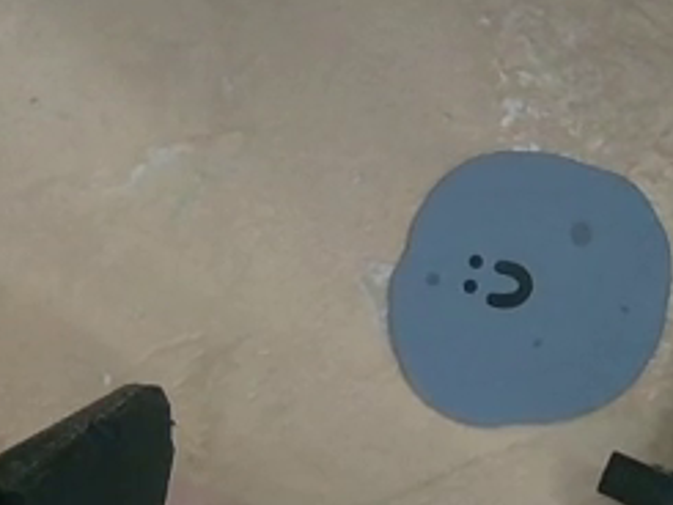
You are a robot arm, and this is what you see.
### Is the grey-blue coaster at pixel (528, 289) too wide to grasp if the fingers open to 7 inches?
No.

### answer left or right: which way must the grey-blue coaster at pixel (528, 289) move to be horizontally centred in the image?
Left.

